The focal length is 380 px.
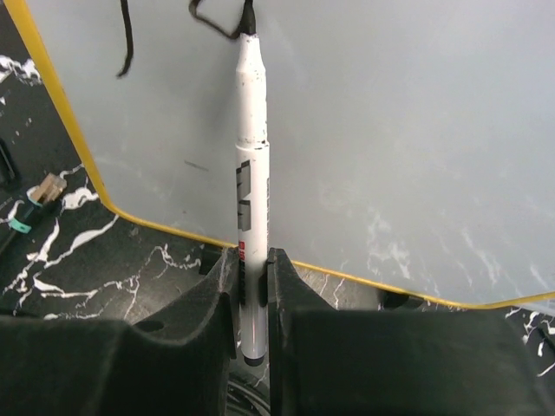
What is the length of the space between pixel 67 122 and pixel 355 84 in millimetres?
119

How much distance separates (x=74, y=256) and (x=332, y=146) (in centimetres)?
21.5

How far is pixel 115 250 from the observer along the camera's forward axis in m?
0.267

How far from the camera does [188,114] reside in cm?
13.2

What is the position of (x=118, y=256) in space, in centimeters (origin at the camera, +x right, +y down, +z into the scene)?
(-11.4, 3.4, 26.7)

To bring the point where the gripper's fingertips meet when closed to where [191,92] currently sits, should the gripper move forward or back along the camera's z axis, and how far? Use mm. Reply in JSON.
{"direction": "back", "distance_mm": 28}

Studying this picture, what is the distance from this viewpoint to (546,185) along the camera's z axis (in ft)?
0.433

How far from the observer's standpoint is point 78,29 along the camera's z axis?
0.346 ft

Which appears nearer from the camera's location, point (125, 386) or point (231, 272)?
point (125, 386)

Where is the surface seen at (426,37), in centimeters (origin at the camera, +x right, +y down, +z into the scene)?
(3.5, -4.0, 8.9)

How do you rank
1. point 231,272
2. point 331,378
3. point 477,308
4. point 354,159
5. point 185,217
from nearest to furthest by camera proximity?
point 331,378
point 231,272
point 354,159
point 185,217
point 477,308

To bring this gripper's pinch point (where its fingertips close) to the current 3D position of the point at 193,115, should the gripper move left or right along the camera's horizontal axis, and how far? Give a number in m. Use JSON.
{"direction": "left", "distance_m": 0.020}

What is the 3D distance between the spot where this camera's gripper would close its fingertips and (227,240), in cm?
10.2

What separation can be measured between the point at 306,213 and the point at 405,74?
0.098 metres

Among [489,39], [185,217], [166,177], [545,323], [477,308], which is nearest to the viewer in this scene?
[489,39]

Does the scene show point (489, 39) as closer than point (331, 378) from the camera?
No

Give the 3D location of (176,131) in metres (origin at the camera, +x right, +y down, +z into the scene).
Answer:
(-0.039, -0.029, 0.143)

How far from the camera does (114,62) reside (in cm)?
11.5

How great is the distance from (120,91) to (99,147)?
49 mm

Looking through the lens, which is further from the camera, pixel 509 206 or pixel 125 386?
pixel 509 206

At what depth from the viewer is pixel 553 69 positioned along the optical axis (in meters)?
0.091

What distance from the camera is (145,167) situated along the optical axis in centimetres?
17.5

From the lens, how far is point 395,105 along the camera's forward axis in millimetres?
110

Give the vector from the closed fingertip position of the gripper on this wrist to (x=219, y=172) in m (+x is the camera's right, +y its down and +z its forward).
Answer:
(-0.016, -0.035, 0.017)

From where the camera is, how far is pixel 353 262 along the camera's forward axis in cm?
24.1

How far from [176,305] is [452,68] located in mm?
90

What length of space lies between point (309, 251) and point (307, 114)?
5.20 inches
